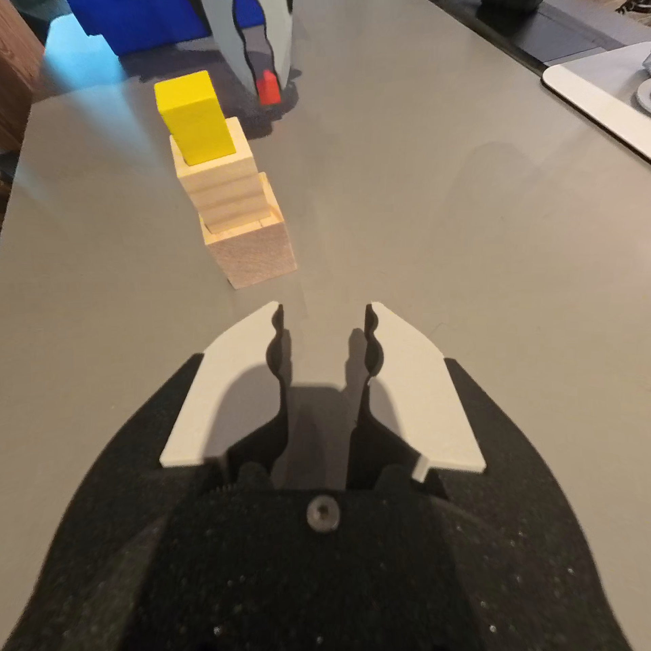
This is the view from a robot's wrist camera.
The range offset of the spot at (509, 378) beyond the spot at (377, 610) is 12.9 cm.
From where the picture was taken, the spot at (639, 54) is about 30.4 cm away.
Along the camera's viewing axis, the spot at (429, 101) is 30.0 cm out.
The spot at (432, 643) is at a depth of 3.6 cm.
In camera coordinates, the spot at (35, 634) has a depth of 3.9 cm.
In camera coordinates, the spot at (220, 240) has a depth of 16.7 cm.
